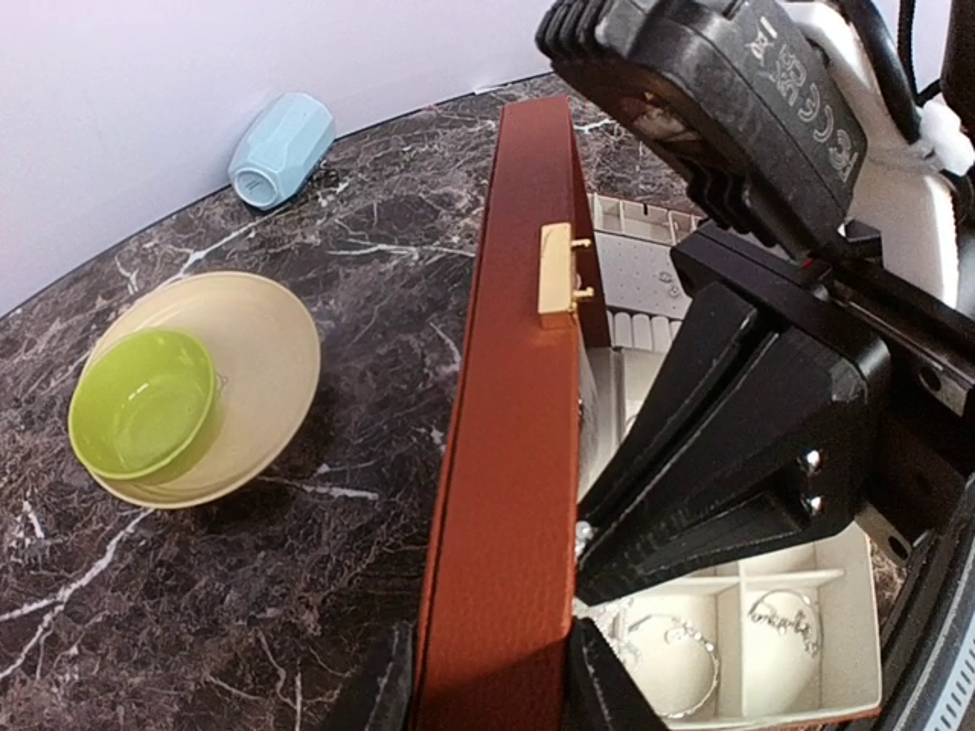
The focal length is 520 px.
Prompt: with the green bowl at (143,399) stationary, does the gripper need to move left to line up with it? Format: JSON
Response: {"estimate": true}

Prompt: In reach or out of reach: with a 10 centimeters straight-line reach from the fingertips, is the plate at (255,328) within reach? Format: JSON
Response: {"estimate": false}

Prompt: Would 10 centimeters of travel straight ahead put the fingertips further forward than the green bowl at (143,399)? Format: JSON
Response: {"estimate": false}

